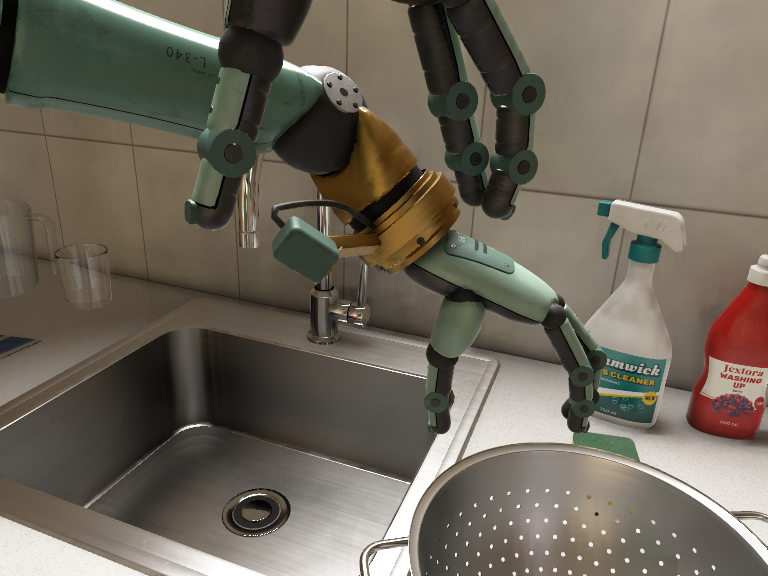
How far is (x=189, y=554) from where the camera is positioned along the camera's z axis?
52.3 centimetres

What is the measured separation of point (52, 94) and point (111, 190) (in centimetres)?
91.6

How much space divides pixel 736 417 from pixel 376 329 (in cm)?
50.7

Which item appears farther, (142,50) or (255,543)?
(255,543)

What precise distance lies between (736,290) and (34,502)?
0.829 metres

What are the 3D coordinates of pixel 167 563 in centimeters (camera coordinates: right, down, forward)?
(-18.6, 23.7, 51.2)

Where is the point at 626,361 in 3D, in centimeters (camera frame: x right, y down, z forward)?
(28.6, 8.7, 70.1)

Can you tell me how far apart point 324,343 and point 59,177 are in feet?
2.052

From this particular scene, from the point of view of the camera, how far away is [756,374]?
681 mm

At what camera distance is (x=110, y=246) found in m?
1.119

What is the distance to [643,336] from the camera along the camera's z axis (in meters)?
0.689

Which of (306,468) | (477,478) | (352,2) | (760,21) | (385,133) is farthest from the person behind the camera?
(306,468)

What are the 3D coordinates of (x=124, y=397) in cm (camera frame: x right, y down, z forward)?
(-37.3, 15.7, 85.6)

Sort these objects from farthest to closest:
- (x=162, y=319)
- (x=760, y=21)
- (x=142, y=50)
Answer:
(x=162, y=319)
(x=760, y=21)
(x=142, y=50)

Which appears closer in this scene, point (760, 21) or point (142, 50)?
point (142, 50)

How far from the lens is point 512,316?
319mm

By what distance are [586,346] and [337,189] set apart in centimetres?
16.7

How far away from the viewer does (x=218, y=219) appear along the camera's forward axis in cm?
18.1

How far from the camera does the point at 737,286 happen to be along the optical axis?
0.751 m

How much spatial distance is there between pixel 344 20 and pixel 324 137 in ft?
1.955

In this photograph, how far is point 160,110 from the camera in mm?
258

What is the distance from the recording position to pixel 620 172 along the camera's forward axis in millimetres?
755

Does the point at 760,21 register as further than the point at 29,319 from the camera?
No
